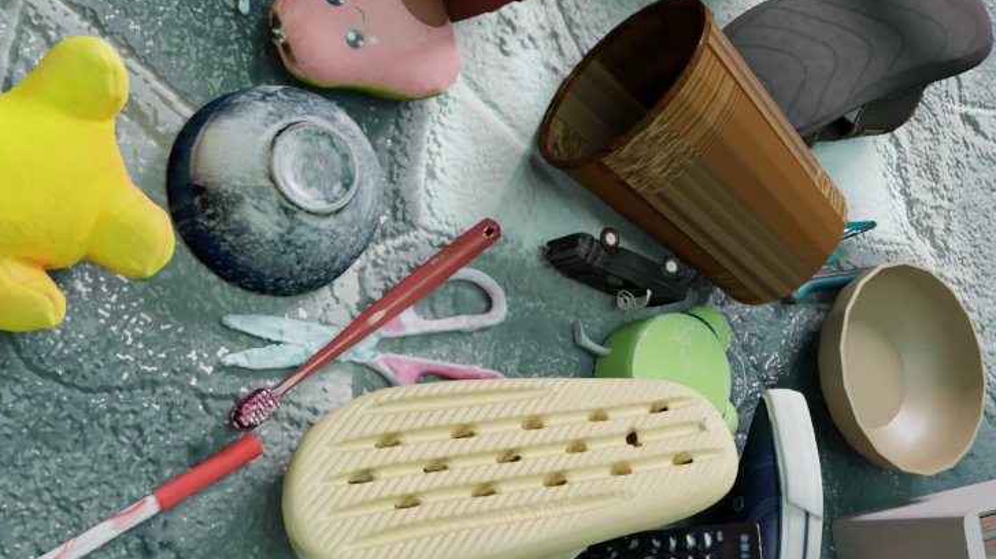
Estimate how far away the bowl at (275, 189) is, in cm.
65.3
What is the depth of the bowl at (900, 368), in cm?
90.4
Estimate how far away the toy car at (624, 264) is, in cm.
77.9
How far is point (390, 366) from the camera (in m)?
0.68
